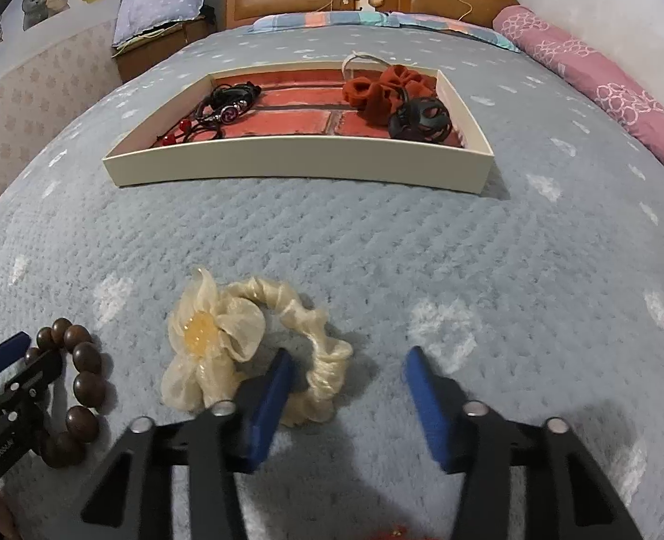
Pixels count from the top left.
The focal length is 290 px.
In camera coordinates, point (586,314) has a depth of 4.9 inches.
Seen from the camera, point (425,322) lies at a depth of 5.2 inches.
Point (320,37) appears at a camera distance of 27.7 inches.
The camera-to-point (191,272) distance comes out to 6.1 inches.
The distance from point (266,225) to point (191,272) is 2.1 inches.
